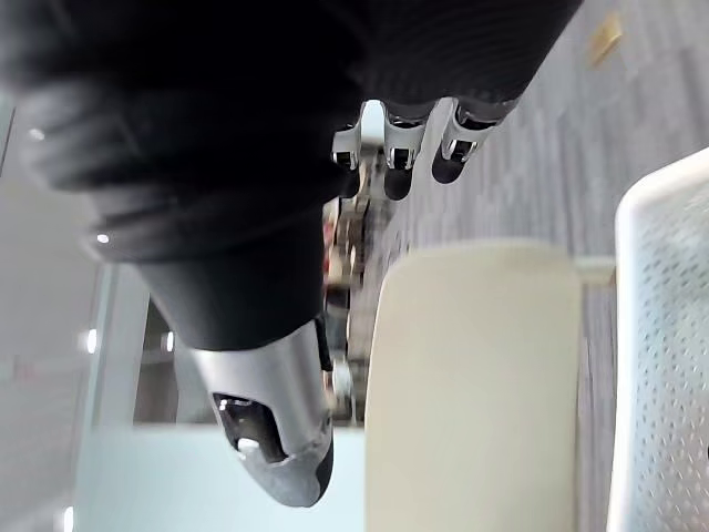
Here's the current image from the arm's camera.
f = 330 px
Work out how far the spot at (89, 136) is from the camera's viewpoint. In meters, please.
0.047 meters
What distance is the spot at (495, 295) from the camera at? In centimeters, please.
33.4 centimeters
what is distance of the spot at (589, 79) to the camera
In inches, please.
41.0 inches
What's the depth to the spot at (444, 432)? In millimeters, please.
355 millimeters
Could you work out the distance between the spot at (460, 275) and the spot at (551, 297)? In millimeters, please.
87 millimeters
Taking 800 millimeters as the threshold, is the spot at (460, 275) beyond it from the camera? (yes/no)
No
